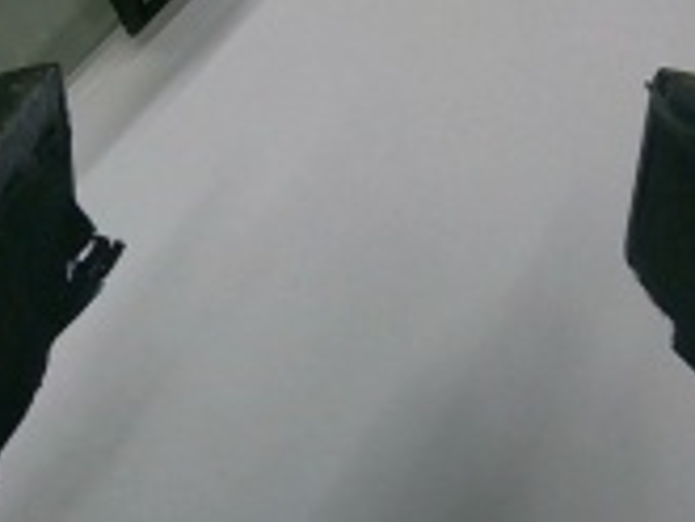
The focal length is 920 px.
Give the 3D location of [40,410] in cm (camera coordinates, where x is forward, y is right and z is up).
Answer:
(14.9, -5.0, -2.4)

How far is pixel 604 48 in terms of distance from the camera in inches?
6.89

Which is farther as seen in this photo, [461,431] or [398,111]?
[398,111]

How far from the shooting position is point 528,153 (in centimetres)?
16.3

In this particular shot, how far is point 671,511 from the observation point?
12.6 centimetres

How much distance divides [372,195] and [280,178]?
0.018m

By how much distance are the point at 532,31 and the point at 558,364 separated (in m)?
0.073

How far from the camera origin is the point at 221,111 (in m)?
0.181

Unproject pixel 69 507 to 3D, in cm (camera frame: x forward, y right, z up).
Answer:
(13.8, -4.2, -3.7)

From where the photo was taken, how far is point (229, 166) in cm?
17.3

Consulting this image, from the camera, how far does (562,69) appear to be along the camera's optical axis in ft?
0.569

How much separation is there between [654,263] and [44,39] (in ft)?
0.438

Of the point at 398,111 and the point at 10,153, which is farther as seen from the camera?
the point at 398,111

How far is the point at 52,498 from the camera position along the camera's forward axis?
0.140 m

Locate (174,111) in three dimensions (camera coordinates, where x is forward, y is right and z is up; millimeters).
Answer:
(184, -35, 31)

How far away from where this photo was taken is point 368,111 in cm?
17.5

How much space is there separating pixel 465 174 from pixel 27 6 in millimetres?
92

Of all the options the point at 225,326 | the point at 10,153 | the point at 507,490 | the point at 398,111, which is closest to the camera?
the point at 10,153

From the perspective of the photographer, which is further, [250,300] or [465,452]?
[250,300]

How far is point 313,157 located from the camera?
17.1 cm

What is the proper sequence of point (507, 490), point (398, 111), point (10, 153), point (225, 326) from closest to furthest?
1. point (10, 153)
2. point (507, 490)
3. point (225, 326)
4. point (398, 111)

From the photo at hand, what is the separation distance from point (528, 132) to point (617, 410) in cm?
5.5

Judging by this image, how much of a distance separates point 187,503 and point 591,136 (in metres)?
0.092
